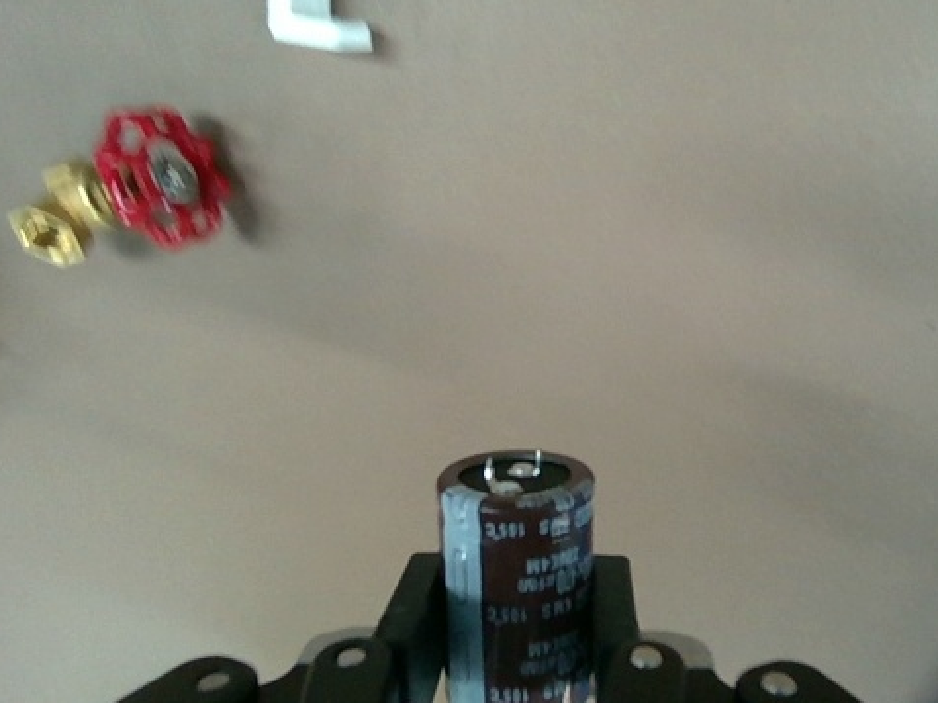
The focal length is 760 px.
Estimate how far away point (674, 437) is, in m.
0.307
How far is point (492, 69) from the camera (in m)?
0.270
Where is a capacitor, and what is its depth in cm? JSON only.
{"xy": [515, 594], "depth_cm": 13.4}
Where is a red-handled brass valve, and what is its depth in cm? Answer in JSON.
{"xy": [128, 198], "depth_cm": 25.7}
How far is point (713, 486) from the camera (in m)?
0.312
